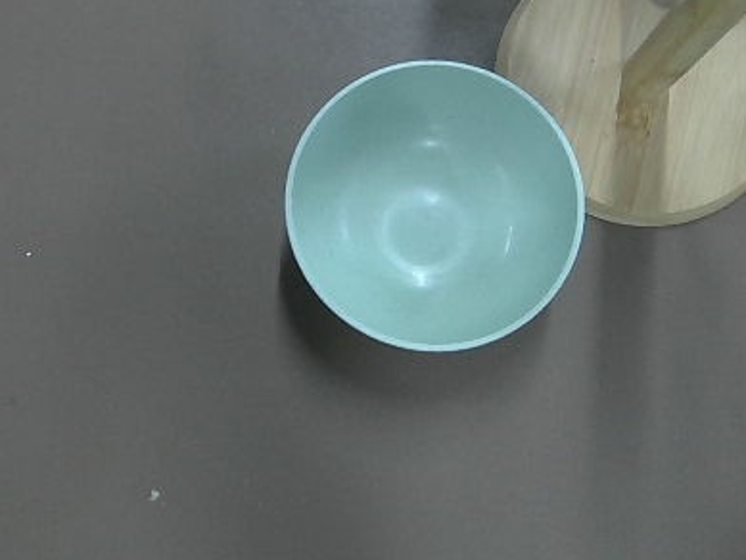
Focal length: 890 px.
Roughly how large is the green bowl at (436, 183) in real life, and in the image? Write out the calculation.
Physical span ≈ 13.4 cm
Edge pixels: (286, 206), (583, 206)
Span in pixels = 583 - 286 = 297 px
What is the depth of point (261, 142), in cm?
46.9
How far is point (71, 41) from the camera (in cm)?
48.3
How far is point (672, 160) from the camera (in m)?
0.448
